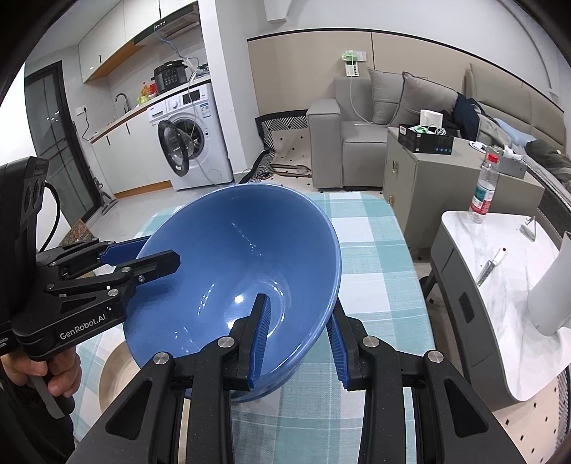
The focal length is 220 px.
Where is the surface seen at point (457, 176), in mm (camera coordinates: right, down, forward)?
(535, -235, 554)

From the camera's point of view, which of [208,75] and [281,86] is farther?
[281,86]

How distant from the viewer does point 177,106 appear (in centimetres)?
118.9

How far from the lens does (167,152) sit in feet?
4.672

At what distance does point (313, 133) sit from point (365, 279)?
1034 mm

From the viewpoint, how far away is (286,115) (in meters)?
1.697

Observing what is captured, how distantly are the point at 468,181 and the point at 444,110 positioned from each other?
2.889 ft

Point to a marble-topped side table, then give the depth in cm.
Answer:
(475, 246), 45.6 cm

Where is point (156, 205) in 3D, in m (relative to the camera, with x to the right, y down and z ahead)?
(-1.275, -0.387, 1.680)

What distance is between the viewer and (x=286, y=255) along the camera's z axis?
0.601 feet

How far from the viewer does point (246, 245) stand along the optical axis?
20.5 centimetres

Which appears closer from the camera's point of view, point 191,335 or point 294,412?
point 191,335

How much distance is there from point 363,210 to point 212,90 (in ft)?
4.700

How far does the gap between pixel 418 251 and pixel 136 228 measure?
1.961 meters

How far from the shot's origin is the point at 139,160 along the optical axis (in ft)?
5.412

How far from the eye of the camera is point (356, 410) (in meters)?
0.200

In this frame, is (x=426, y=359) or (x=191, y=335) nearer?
(x=426, y=359)

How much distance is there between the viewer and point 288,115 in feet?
5.547
